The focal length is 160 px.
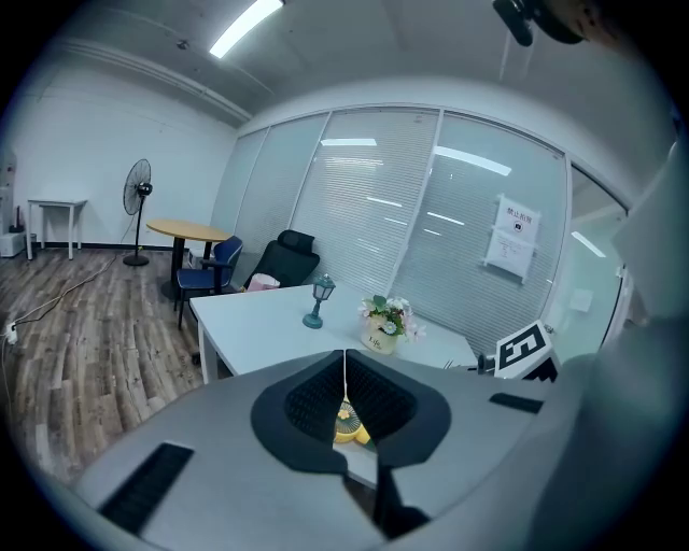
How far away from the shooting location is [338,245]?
1296 millimetres

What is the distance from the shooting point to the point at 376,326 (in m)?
0.496

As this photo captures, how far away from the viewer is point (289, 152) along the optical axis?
62.23 inches

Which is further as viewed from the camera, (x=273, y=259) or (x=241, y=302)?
(x=273, y=259)

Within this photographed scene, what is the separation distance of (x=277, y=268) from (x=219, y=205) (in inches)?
89.05

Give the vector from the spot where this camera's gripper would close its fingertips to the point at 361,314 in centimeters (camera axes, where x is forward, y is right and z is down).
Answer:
(42.1, 5.4, 8.8)

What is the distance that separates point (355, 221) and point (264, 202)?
1.229 m

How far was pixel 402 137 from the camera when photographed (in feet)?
3.426

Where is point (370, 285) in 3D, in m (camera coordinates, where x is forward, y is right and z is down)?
(1.178, 0.208, 0.097)

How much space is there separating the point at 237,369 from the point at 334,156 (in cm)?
165.1

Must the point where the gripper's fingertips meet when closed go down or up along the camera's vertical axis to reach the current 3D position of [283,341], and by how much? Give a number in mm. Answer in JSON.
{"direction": "down", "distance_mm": 139}

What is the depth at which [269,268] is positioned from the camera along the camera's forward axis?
50.03 inches

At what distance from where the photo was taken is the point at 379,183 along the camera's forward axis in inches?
44.86

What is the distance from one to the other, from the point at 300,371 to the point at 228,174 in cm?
339.8

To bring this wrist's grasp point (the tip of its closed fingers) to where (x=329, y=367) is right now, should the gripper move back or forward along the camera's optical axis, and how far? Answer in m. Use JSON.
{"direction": "back", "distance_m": 0.028}

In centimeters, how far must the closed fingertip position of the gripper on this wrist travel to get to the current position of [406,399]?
6.0

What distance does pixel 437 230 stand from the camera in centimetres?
98.0

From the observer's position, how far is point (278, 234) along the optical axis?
1626 millimetres

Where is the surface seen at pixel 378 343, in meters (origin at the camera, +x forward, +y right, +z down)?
(0.502, 0.118, 0.235)

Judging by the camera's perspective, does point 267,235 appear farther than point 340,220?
Yes

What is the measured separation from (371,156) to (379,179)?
23.7 centimetres

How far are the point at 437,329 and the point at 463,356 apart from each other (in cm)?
27.4

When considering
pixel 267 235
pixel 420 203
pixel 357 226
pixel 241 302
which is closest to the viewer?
pixel 241 302

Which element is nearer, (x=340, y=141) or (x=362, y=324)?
(x=362, y=324)

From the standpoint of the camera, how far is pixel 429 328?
2.824 feet

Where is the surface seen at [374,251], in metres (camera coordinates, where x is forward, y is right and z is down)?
(1.167, 0.230, -0.155)

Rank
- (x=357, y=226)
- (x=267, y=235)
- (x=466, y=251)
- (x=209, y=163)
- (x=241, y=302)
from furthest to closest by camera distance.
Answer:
1. (x=209, y=163)
2. (x=267, y=235)
3. (x=357, y=226)
4. (x=466, y=251)
5. (x=241, y=302)
